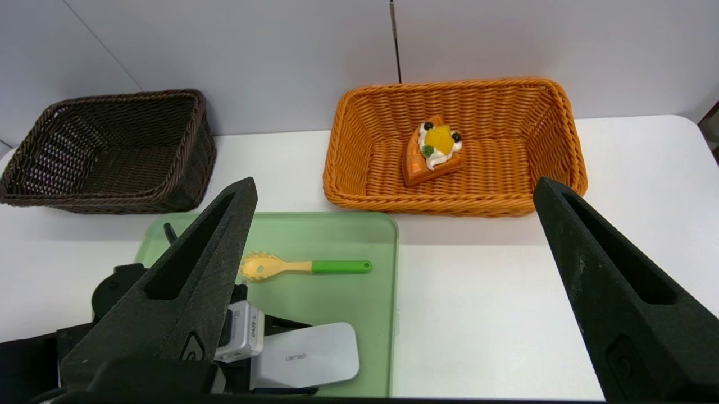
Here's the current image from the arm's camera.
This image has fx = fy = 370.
Question: In a 1x2 grid whose cells are indexed by increasing x, which cell contains the dark basket at (185, 106), column 0 or column 1?
Answer: column 0

Question: Taking min over x of the image's centre point and the orange basket at (562, 101), which would be picked, the centre or the object?
Answer: the centre

